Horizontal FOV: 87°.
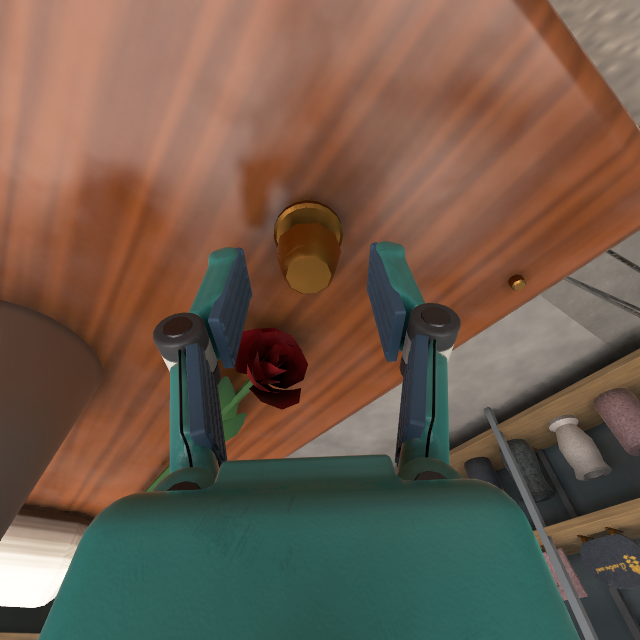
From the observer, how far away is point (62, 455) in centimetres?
31.6

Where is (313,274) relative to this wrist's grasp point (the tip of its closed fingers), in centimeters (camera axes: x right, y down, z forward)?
(0.2, -0.6, 0.5)

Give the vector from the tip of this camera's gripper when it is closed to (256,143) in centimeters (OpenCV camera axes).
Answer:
(-2.2, -6.0, 0.5)

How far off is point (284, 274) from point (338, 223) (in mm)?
41

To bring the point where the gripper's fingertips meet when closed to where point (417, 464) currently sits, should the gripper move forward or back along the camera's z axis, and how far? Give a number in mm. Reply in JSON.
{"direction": "back", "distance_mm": 67}

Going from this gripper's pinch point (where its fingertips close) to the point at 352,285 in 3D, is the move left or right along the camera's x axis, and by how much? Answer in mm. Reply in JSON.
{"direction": "right", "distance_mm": 23}

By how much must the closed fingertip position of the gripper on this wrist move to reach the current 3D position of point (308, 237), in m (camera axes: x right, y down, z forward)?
(0.000, -0.021, 0.004)

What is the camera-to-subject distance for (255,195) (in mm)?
156

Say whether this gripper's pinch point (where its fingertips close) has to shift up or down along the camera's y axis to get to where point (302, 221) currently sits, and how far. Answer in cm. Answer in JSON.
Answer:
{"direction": "up", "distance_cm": 3.3}

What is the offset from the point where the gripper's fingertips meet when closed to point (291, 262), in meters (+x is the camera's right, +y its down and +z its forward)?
(-0.007, -0.010, 0.001)

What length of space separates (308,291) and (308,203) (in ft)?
0.14

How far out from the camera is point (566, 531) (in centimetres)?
131.7

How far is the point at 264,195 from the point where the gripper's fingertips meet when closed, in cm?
5.3

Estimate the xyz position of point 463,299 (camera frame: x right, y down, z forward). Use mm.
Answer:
(86, -12, 201)

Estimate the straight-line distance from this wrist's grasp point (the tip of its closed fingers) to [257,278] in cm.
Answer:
6.0

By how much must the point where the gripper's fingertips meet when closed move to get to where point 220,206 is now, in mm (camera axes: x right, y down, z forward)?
(-42, -40, 23)

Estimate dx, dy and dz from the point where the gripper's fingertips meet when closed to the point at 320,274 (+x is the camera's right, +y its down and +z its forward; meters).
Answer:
(0.005, -0.006, 0.005)

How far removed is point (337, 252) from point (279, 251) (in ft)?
0.08

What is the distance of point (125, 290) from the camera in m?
0.19

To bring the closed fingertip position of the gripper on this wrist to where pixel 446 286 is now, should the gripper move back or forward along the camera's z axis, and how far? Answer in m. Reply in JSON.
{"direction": "forward", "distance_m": 0.059}
